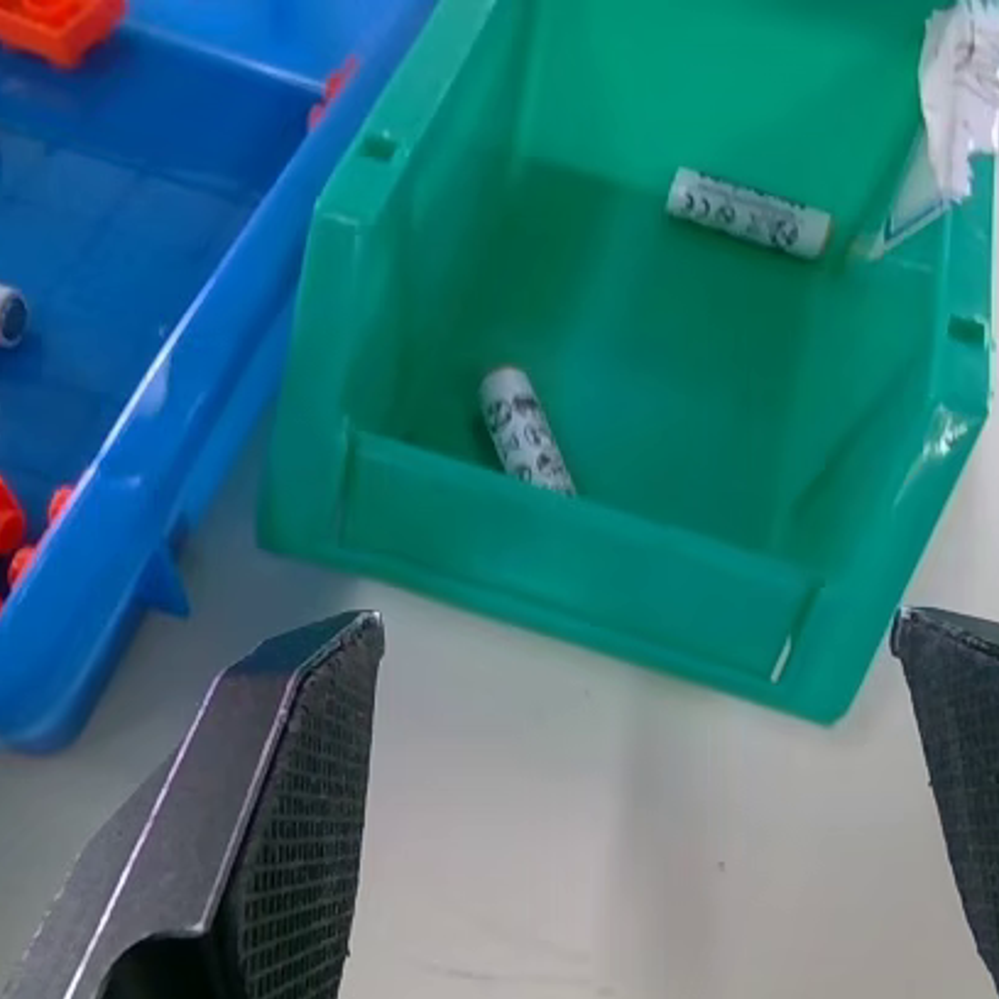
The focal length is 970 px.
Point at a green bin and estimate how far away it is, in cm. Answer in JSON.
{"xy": [770, 415], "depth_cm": 25.2}
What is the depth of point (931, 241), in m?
0.20
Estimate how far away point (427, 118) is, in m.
0.18
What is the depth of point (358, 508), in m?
0.19
